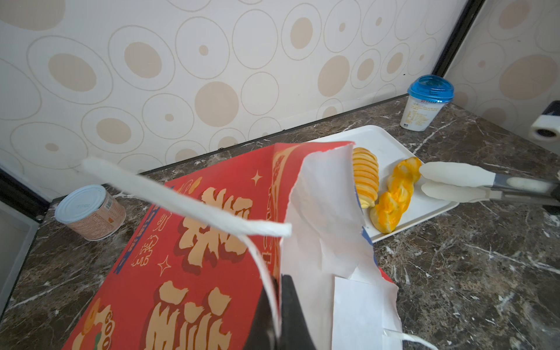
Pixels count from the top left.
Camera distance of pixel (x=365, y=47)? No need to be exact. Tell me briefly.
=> I'd estimate 21 inches.
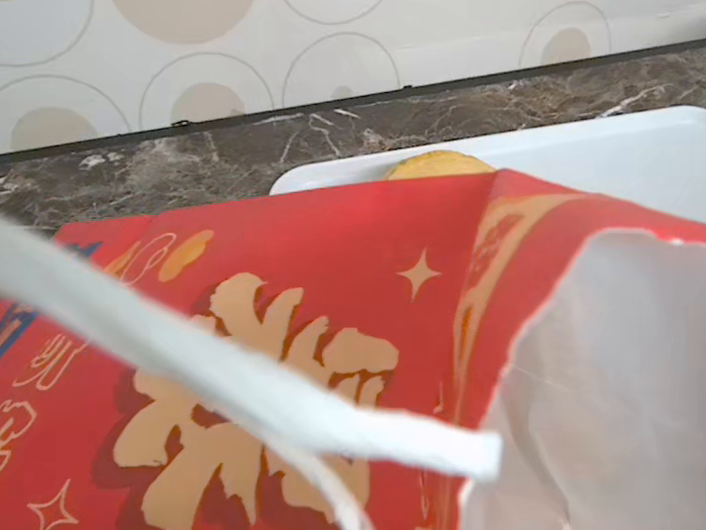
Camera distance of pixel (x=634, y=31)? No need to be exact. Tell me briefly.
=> I'd estimate 25 inches.
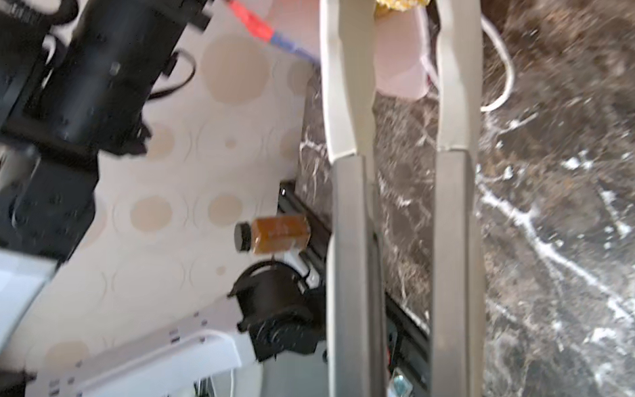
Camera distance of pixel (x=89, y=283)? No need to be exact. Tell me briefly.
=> I'd estimate 31 inches.
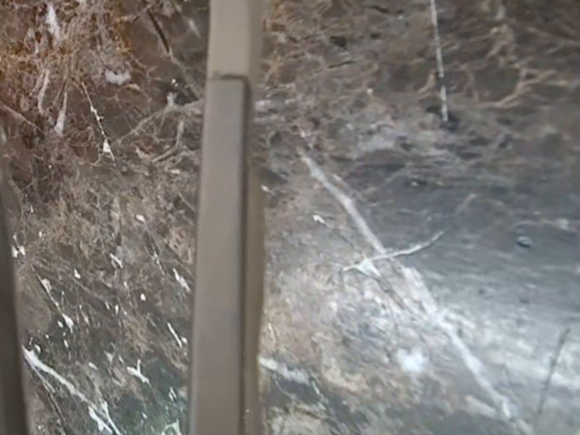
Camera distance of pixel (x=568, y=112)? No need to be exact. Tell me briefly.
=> I'd estimate 6 inches.
